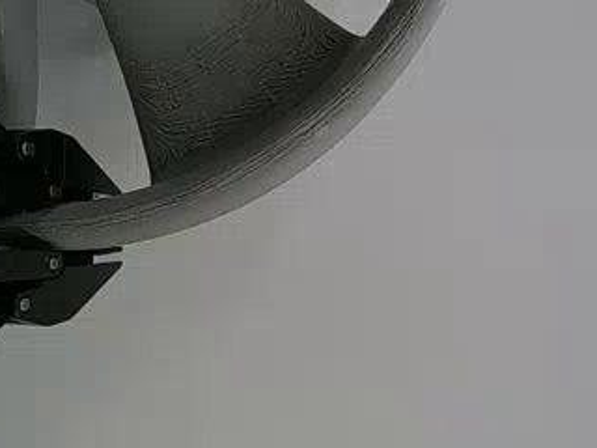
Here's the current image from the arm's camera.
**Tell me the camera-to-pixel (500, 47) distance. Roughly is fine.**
25 cm

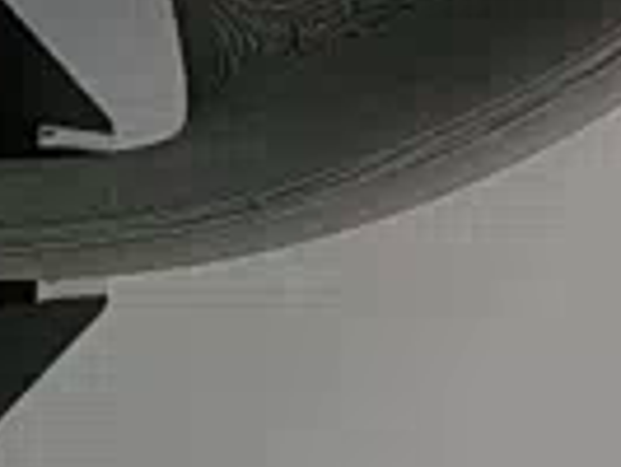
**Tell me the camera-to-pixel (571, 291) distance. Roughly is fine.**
21 cm

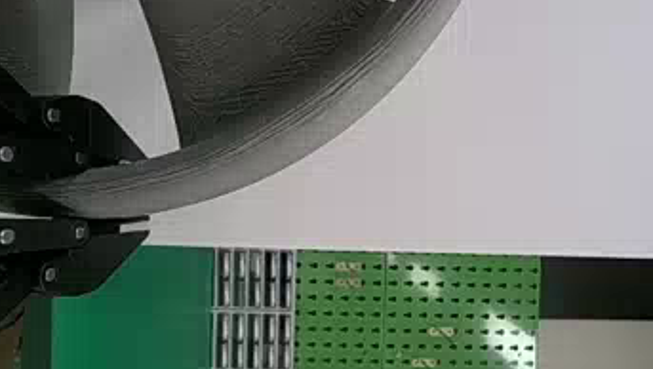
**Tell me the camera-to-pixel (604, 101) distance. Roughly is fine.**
40 cm

